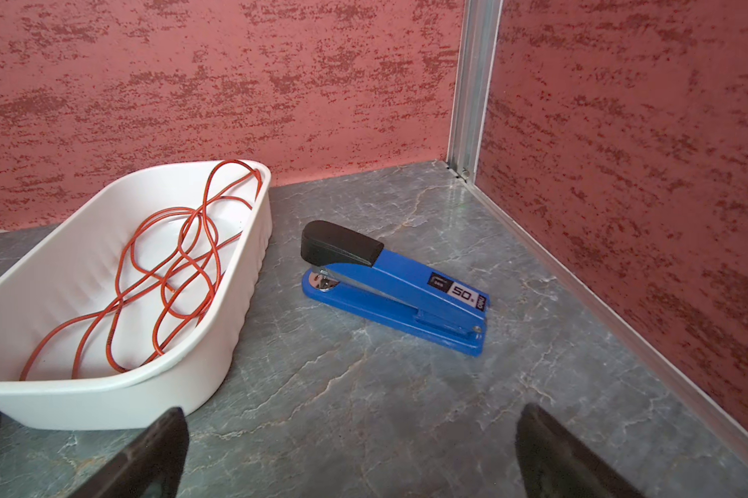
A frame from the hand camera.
If the white tray at pixel (x=96, y=400) were picked up and set down at the blue stapler, it would have traveled across the image to the right.
Considering only the image's vertical axis, the way the blue stapler lies from the white tray at pixel (x=96, y=400) is up.
